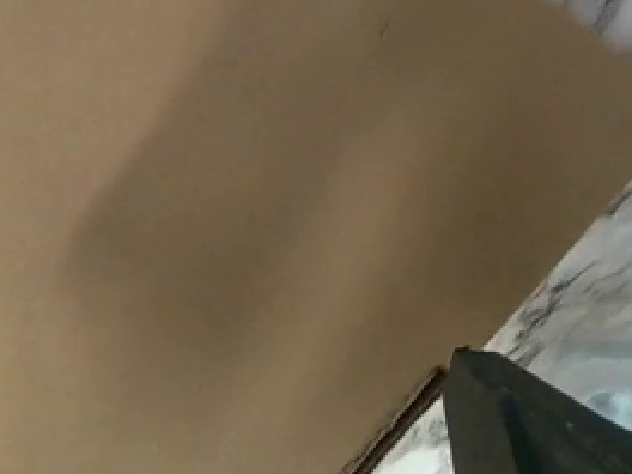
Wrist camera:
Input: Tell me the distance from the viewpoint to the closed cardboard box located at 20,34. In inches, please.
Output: 6.6 in.
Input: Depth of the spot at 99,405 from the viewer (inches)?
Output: 7.0 in.
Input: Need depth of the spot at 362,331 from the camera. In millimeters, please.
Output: 169 mm.
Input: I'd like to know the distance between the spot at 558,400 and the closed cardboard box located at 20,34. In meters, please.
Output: 0.112 m.
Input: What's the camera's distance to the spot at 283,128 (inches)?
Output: 6.5 in.
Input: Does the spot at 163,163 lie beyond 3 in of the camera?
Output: Yes.
